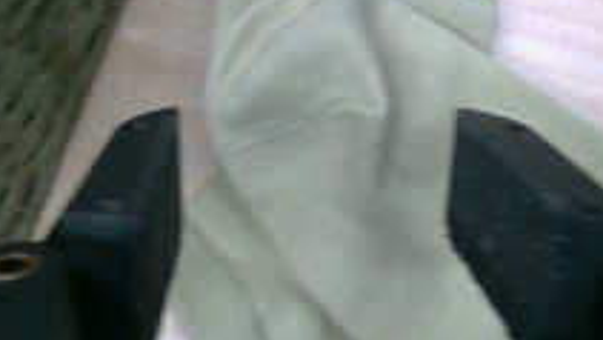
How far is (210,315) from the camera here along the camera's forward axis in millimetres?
175

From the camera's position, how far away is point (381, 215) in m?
0.176

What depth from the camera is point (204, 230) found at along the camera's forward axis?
0.579 ft

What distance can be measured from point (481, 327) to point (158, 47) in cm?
12.0

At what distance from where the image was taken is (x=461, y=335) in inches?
6.80

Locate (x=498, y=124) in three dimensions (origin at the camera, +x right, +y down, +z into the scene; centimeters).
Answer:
(3.0, -0.7, 9.8)

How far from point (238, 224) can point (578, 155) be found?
96 millimetres

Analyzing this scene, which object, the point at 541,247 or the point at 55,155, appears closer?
the point at 541,247

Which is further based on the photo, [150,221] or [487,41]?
[487,41]

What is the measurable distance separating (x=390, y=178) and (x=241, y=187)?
0.137 feet

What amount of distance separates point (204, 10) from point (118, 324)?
0.128m

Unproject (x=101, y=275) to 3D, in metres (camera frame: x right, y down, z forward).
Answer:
(-0.023, 0.012, 0.071)

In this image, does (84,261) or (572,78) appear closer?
(84,261)

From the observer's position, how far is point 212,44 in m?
0.180

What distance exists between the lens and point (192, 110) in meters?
0.180

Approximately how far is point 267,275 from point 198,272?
19 mm

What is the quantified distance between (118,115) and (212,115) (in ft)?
0.093

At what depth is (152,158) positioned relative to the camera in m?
0.084

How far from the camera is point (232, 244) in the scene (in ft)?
0.578

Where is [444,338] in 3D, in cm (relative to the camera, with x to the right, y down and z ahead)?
(3.8, 4.5, 17.3)

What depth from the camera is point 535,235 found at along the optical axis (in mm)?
77
